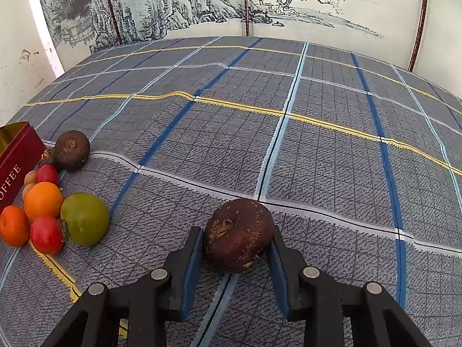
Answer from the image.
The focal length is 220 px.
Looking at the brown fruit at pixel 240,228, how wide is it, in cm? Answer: 3.4 centimetres
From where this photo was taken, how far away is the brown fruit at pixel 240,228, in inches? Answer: 4.1 inches
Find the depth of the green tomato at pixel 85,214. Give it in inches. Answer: 4.5 inches
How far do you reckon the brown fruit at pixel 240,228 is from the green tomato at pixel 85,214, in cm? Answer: 9.9 centimetres
